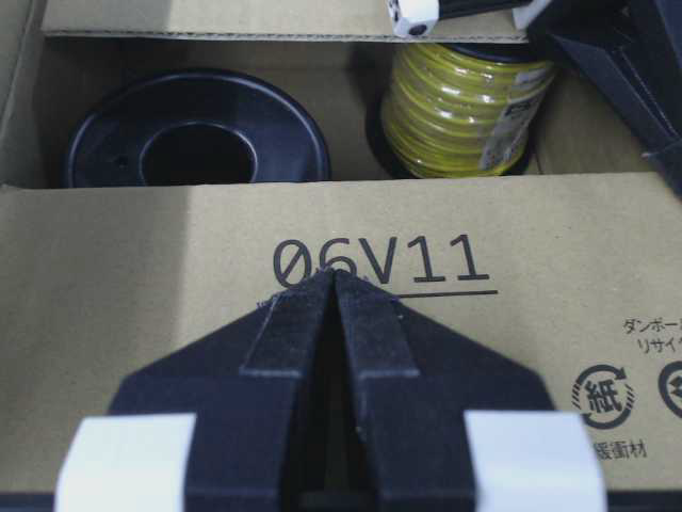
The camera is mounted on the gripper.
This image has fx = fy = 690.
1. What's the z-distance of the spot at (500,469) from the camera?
7.7 centimeters
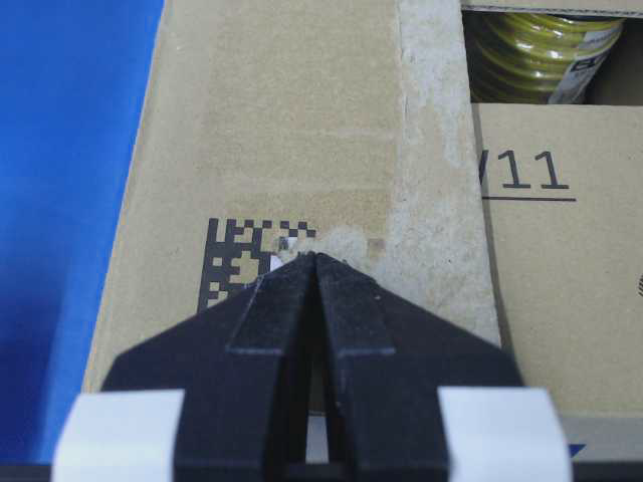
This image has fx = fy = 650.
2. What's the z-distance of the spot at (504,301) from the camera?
17.7 centimeters
